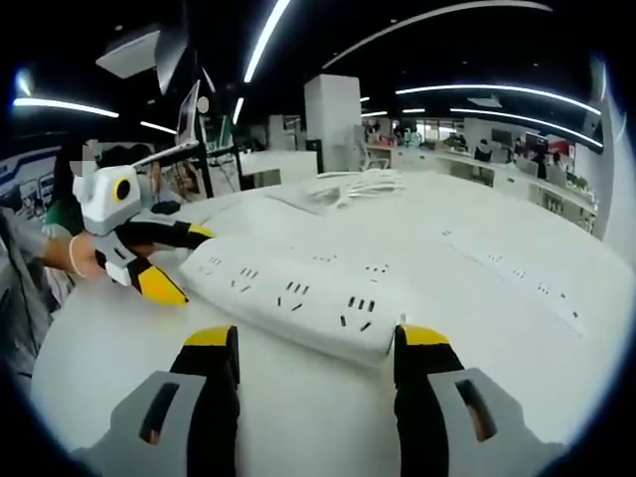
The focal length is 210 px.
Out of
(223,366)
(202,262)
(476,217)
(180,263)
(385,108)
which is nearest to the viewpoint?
(223,366)

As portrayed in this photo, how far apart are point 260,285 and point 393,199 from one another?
35.8cm

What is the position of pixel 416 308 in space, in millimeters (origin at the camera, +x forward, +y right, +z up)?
(148, 80, -57)

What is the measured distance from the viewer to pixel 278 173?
2000 mm

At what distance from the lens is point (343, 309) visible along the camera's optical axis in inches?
4.75

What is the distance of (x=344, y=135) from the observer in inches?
163.83

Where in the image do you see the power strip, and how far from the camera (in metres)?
(298, 293), 0.136 metres

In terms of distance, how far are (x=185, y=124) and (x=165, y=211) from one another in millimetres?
483

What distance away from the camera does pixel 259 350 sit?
0.126m

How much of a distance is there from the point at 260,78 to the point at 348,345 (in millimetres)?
5348

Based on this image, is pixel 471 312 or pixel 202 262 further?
pixel 202 262

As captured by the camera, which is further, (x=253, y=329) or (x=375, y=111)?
(x=375, y=111)

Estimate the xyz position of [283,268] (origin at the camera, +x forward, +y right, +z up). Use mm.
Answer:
(157, -25, -24)

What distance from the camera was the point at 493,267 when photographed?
176 mm

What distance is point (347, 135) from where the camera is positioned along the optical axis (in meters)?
4.139

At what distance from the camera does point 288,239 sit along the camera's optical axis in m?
0.275

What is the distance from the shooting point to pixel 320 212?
36.2cm

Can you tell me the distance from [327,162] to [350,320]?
179.90 inches
